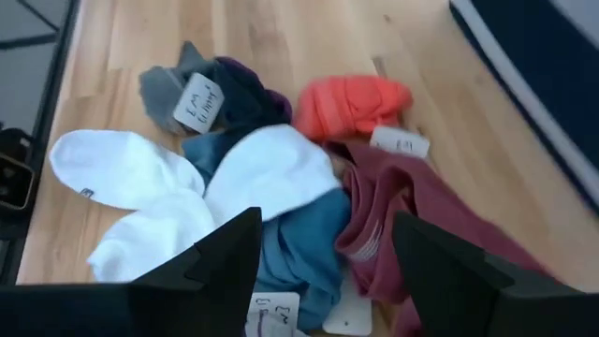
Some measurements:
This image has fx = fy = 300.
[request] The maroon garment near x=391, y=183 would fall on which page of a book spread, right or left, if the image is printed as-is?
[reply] Right
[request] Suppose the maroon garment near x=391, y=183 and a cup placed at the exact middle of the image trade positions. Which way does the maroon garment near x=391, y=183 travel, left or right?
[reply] Left
